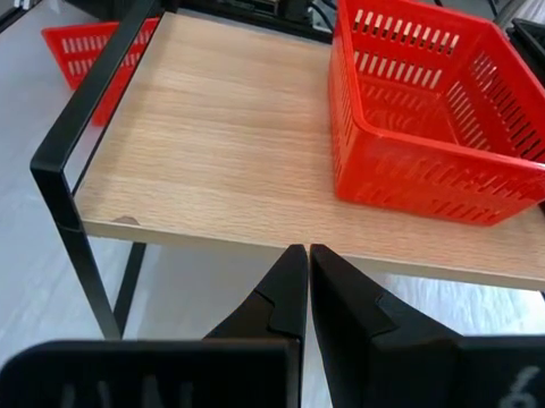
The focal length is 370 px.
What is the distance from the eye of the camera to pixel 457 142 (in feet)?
0.82

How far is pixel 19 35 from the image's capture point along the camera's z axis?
47.7 cm

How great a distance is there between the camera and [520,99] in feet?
0.69

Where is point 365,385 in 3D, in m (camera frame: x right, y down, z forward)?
(0.016, 0.031, 0.063)

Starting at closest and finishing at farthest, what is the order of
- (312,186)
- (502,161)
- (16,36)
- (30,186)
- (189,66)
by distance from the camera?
1. (502,161)
2. (312,186)
3. (189,66)
4. (30,186)
5. (16,36)

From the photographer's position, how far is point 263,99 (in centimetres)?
23.9

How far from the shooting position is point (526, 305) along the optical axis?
352mm

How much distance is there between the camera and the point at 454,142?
25.1 centimetres

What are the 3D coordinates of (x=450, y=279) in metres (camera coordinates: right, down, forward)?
(0.088, 0.037, 0.182)

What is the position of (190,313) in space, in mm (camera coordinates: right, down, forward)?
(-64, 85, 295)

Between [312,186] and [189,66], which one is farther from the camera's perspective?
[189,66]

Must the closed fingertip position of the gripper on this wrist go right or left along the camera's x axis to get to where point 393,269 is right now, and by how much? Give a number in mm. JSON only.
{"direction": "right", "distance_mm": 43}

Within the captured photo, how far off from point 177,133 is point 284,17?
49.9 cm

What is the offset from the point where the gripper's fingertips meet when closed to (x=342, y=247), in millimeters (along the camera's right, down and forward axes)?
(18, 1, 65)

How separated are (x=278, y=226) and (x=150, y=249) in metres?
0.18

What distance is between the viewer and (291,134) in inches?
8.73

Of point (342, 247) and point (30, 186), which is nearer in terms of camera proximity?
point (342, 247)

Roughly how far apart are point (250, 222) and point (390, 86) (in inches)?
6.85

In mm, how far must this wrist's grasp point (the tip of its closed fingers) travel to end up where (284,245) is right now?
62

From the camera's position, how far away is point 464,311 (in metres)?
0.34

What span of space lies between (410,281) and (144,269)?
0.24 metres

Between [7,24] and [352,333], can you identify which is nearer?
[352,333]

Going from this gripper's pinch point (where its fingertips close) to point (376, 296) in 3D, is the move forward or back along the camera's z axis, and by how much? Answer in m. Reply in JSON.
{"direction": "back", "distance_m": 0.035}

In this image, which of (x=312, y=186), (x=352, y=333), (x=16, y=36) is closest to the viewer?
(x=352, y=333)

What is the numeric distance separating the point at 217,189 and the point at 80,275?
0.264 ft

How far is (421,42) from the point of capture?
0.866 ft

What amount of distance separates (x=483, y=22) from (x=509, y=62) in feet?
0.14
